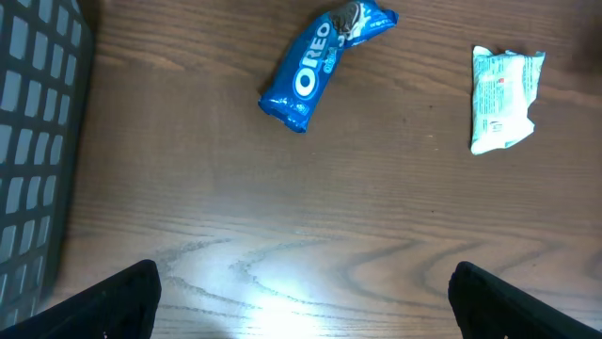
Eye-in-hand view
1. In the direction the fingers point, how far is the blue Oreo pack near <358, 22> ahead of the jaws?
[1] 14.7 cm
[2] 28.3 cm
2
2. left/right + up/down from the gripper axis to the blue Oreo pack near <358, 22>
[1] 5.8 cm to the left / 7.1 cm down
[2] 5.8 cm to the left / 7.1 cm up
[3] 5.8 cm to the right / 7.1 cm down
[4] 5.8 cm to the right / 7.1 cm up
4
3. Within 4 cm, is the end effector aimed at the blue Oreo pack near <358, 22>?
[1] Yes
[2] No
2
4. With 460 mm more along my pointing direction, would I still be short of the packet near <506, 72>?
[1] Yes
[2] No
2
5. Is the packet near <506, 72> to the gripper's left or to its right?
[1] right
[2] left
1
